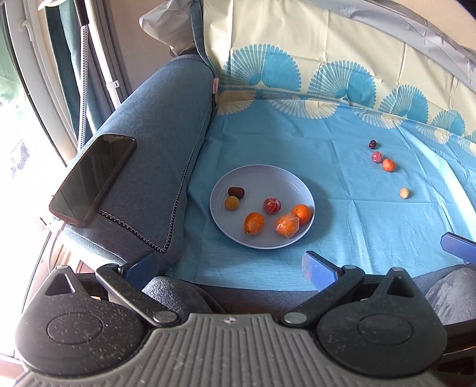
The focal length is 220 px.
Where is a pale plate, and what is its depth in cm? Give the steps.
Pixel: (222, 190)
Endpoints: (209, 199), (315, 214)
Size in pixels = sqrt((315 - 209)**2 + (214 - 199)**2) = 107 px
Physical size ~ 20.1 cm
Depth = focal length * physical size / size in pixels = 220 * 20.1 / 107 = 41.3 cm
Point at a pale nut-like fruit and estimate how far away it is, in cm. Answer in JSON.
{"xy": [404, 193], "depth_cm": 42.7}
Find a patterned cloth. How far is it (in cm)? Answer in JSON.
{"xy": [341, 74], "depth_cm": 60.7}
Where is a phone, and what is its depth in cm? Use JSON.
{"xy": [92, 178], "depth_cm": 26.4}
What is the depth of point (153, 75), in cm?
53.8
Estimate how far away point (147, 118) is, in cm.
37.9
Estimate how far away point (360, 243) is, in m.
0.372
